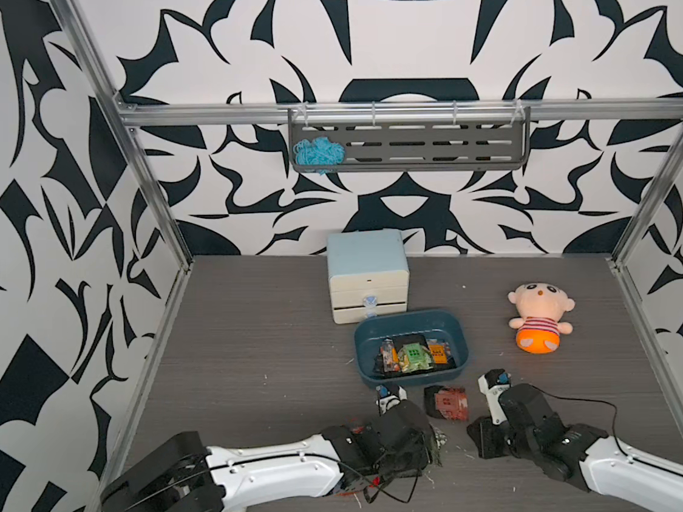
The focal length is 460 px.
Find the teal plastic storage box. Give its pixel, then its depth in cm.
(426, 322), 106.1 cm
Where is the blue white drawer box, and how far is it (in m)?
(369, 269), 0.985 m
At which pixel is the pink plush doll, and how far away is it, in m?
(540, 307), 1.026 m
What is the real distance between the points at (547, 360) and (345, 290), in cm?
47.2
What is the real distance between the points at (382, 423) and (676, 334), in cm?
78.6
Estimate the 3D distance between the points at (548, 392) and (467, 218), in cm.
52.9
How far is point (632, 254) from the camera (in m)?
1.228
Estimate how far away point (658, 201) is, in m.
1.095
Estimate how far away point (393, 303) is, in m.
1.062
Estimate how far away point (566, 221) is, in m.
1.180
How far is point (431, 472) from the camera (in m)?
0.874
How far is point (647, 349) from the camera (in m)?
1.067
